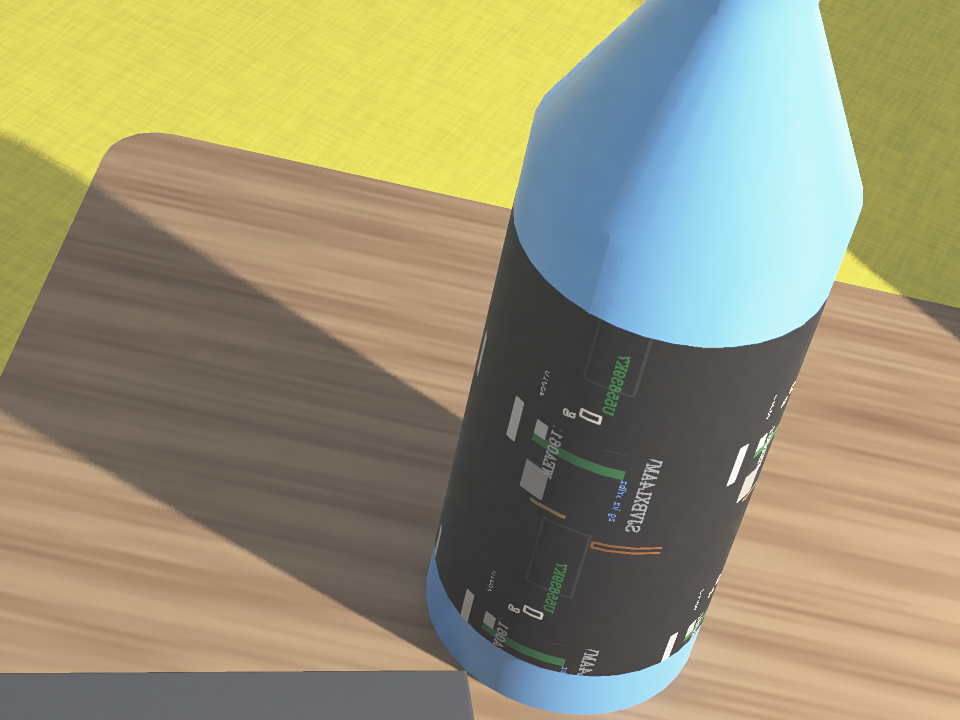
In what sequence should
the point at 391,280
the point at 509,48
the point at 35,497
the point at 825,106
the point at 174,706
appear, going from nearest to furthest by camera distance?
the point at 825,106, the point at 174,706, the point at 35,497, the point at 391,280, the point at 509,48

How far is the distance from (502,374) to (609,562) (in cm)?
4.9

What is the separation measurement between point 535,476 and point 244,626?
0.302 ft

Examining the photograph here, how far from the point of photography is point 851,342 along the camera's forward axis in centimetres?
58.6

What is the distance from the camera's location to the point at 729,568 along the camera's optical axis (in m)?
0.513

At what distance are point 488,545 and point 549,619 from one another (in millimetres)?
22

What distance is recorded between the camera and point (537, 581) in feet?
1.450

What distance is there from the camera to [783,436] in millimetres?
552

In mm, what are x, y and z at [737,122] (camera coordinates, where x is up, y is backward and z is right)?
(44, -367, 48)

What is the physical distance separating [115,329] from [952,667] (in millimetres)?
237

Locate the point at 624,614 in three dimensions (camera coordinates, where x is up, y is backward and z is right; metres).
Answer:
(-0.057, -0.446, 0.032)

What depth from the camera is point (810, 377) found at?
0.572 meters

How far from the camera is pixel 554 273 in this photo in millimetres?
393

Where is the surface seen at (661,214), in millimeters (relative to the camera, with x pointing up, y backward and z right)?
(27, -373, 34)

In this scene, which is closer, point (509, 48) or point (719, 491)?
point (719, 491)

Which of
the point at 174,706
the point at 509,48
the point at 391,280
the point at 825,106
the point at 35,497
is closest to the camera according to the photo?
the point at 825,106

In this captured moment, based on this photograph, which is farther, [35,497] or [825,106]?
[35,497]

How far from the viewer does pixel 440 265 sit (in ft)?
1.903

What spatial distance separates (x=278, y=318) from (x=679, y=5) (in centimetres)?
21.3

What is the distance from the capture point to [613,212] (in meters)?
0.376

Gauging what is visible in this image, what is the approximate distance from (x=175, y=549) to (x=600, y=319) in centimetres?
14.8

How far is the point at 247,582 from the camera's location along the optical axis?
1.583 ft

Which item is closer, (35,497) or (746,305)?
(746,305)
